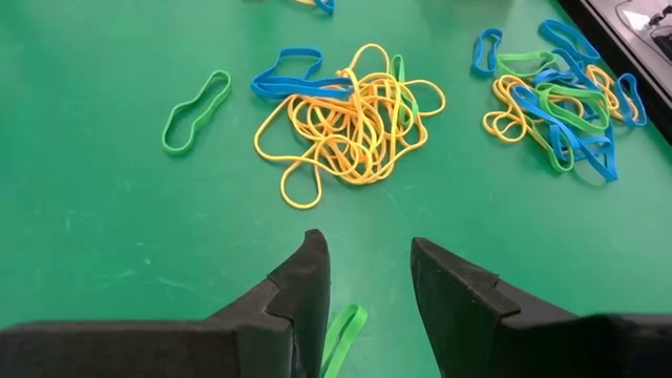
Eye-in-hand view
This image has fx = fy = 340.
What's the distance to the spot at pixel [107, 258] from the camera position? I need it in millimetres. 184 millimetres.
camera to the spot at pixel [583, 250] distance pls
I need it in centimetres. 24.8 centimetres.
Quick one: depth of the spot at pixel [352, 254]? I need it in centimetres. 21.2 centimetres.
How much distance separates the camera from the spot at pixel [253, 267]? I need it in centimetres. 19.6 centimetres.
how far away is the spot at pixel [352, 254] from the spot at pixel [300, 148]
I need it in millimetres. 85 millimetres.
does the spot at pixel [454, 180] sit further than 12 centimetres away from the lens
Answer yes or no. Yes.
